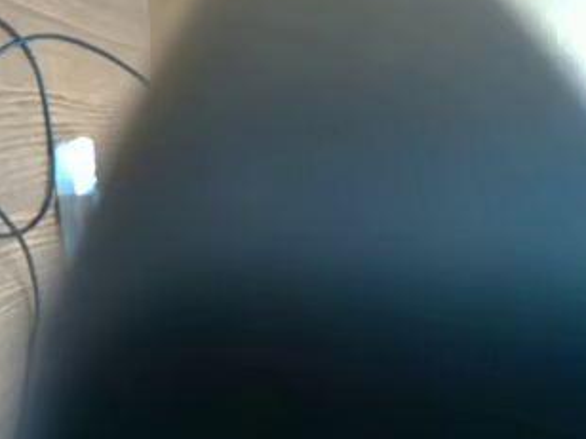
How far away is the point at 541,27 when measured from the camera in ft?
3.052

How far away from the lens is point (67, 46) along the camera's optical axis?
27.31 inches

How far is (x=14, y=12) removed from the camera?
0.583 meters

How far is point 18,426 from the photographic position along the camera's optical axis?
1.863ft

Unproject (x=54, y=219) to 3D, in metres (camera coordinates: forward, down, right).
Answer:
(0.649, 0.000, -0.254)

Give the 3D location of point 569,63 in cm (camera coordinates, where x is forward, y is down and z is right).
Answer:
(93.3, -23.5, 41.5)

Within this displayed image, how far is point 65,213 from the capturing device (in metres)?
0.657

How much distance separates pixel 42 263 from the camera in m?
0.624

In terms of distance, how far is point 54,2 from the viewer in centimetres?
66.2

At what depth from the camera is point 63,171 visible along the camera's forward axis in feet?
2.129

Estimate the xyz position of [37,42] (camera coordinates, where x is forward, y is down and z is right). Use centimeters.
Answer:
(62.6, -18.3, -26.6)

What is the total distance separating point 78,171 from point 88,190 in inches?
0.92

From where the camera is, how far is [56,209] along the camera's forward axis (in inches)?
25.75

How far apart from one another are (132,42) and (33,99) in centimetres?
31.5
